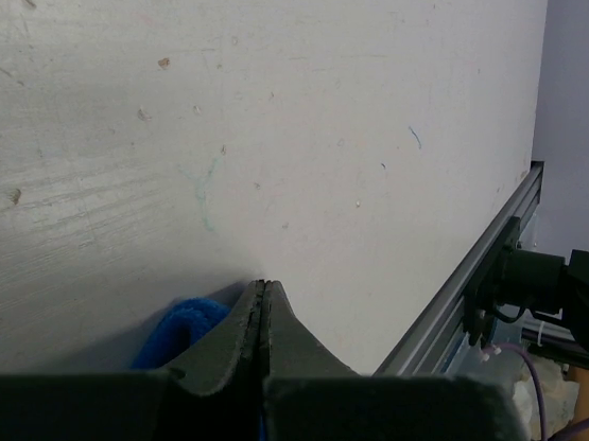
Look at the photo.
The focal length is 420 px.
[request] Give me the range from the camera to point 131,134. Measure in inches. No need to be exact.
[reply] Roughly 4in
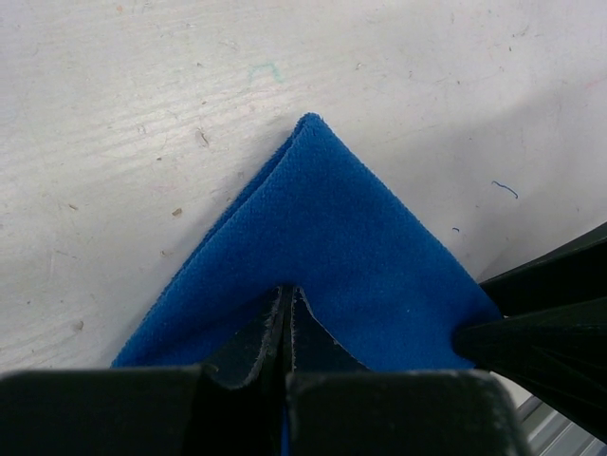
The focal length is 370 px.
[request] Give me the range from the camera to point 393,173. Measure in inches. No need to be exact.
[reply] Roughly 7in
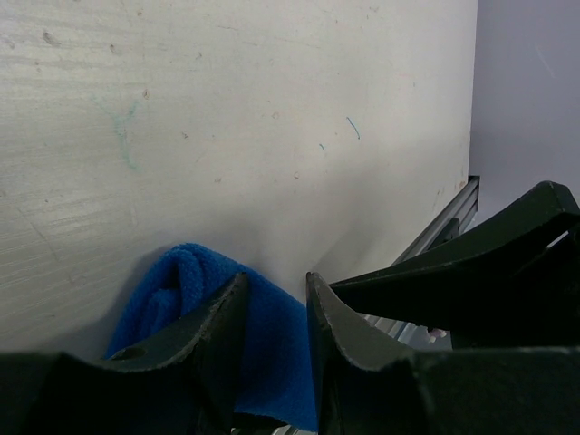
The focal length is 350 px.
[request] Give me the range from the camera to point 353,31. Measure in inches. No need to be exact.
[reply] Roughly 9in
